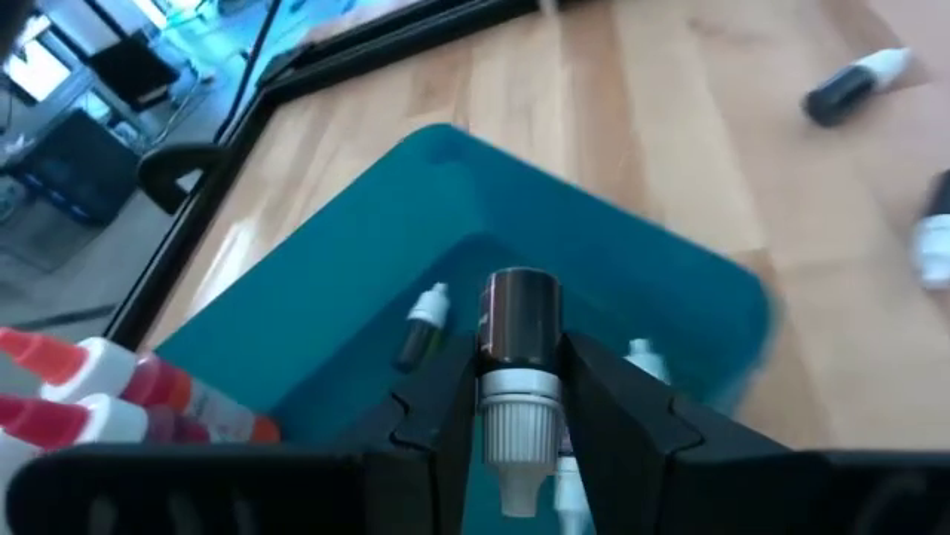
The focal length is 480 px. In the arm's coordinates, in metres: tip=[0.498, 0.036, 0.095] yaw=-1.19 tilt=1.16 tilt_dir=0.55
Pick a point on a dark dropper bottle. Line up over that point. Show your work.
Dark dropper bottle: pixel (517, 335)
Where the gripper would land: (522, 356)
Gap right in the image ≈ 0.003 m
Gap up in the image ≈ -0.003 m
Image right, in the arm's axes = (cos(yaw), sin(yaw)) = (cos(-1.19), sin(-1.19)) = (0.372, -0.928)
Image up, in the arm's axes = (-sin(yaw), cos(yaw)) = (0.928, 0.372)
Move = gap right × image right + gap up × image up = 0.003 × (0.372, -0.928) + (-0.003) × (0.928, 0.372) = (-0.002, -0.004) m
Goal = tip + move = (0.498, 0.036) + (-0.002, -0.004) = (0.496, 0.032) m
Distance to move = √((-0.002)² + (-0.004)²) = 0.004 m
Lined up to begin with (within 0.02 m)? 0.004 < 0.02, so yes
